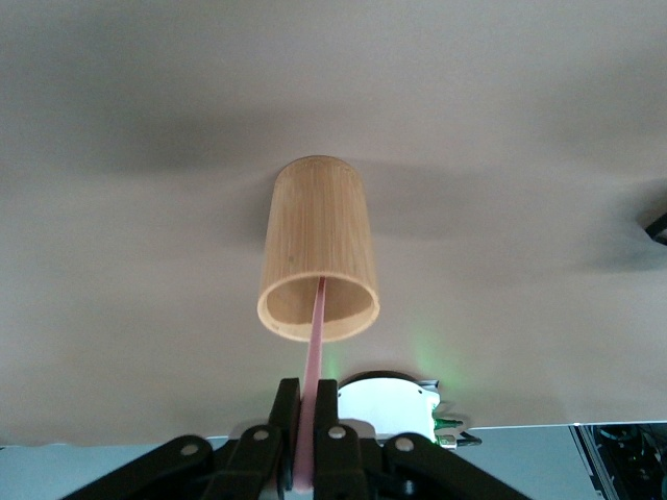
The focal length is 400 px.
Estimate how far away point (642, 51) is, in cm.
26.2
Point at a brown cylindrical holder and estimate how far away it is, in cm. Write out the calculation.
Pixel: (318, 233)
Edges: (266, 248), (371, 248)
Size in the image = 371 - 266 = 105 px
Physical size ≈ 7.3 cm
Distance = focal length * physical size / size in the image = 400 * 7.3 / 105 = 27.8 cm
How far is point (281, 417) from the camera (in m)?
0.13
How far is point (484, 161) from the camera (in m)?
0.32
